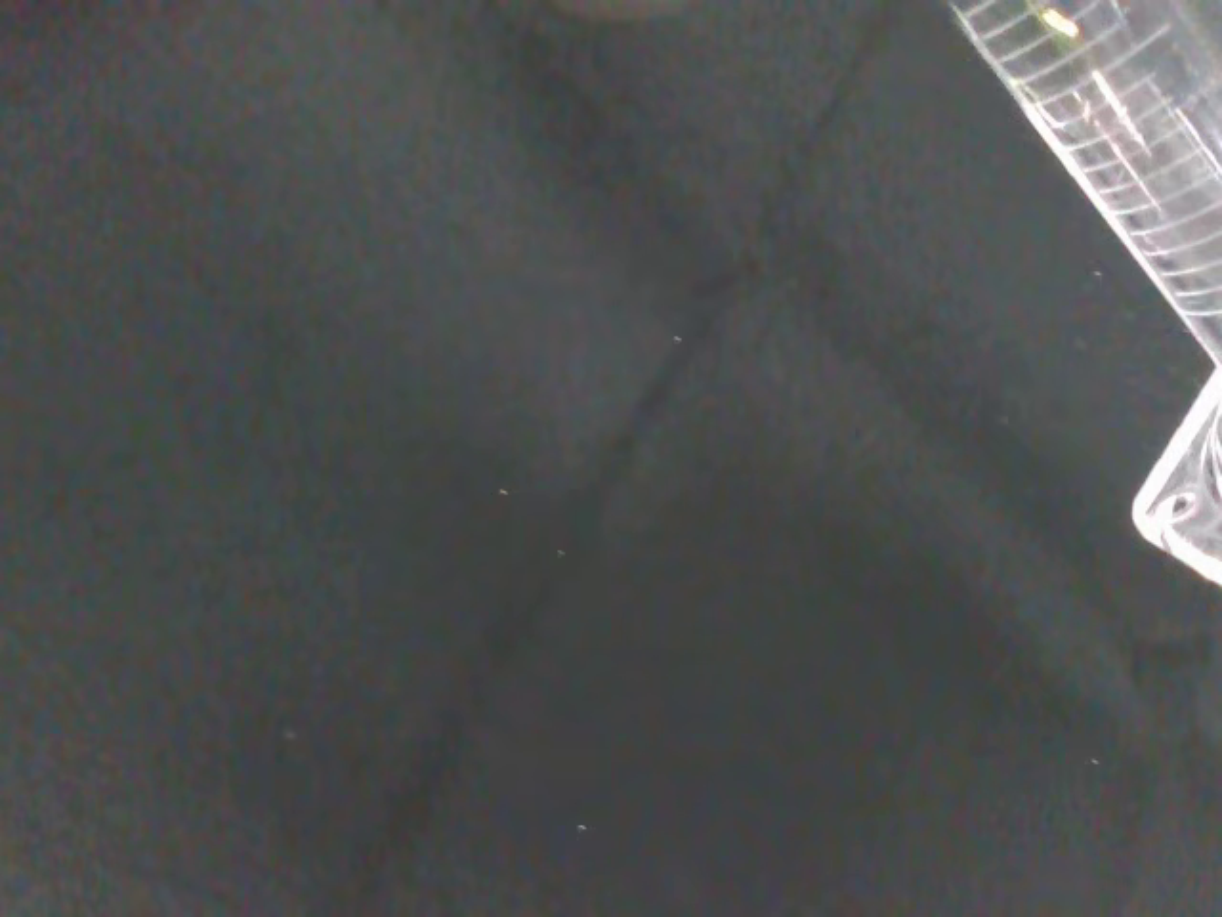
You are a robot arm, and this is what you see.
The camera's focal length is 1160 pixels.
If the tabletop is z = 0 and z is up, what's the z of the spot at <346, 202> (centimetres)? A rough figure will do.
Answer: 0 cm
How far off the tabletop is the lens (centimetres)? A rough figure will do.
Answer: 23 cm
